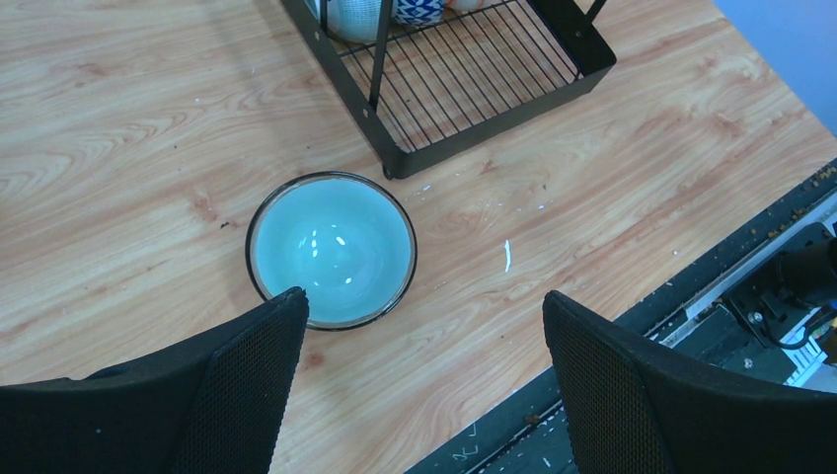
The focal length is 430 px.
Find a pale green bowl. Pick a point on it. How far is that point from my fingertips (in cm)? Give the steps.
Where the fingertips would meet: at (424, 294), depth ≈ 14.9 cm
Pale green bowl: at (330, 248), depth ≈ 35.6 cm
Forward = object depth − fingertip depth = 35.6 − 14.9 = 20.7 cm
Right of the fingertips ≈ -7.9 cm
Down from the fingertips ≈ -1.3 cm
Straight-line distance = √(forward² + right² + down²) = √(20.7² + (-7.9)² + (-1.3)²) = 22.2 cm
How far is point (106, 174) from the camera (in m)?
0.38
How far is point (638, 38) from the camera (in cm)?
58.7
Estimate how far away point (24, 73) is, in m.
0.39
